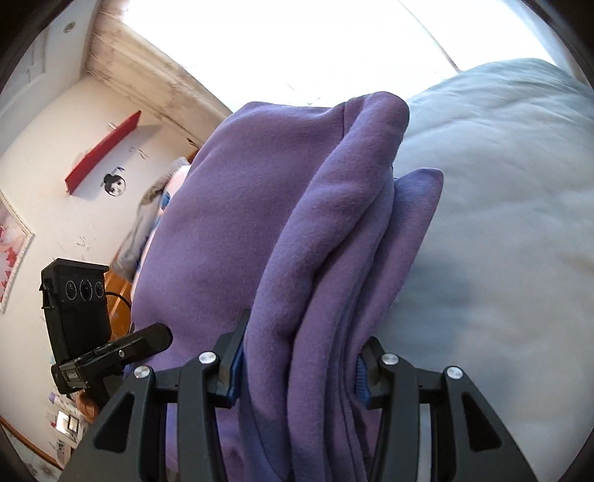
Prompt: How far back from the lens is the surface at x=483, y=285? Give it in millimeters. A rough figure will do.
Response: 253

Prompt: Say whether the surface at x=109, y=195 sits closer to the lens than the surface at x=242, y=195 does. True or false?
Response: False.

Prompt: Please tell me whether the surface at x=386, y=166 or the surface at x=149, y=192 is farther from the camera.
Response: surface at x=149, y=192

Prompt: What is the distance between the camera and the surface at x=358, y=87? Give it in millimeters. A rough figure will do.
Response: 853

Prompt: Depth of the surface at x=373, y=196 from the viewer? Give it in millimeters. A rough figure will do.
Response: 86

